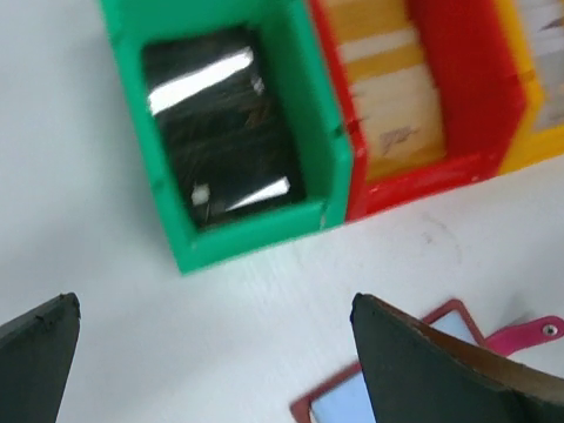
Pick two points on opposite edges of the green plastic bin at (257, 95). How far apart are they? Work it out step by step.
Physical size ≈ 12.0 cm
Edge pixels: (137, 129), (327, 76)
Size in pixels = √((327 − 137)² + (129 − 76)²) = 197 px
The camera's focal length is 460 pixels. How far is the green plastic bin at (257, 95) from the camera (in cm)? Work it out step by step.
Depth = focal length × physical size / size in pixels = 460 × 12.0 / 197 = 28.0 cm
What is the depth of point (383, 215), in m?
0.361
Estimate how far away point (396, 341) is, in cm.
11.3
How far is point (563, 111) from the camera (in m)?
0.365
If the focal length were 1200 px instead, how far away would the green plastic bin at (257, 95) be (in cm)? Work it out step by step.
Depth = focal length × physical size / size in pixels = 1200 × 12.0 / 197 = 73.1 cm
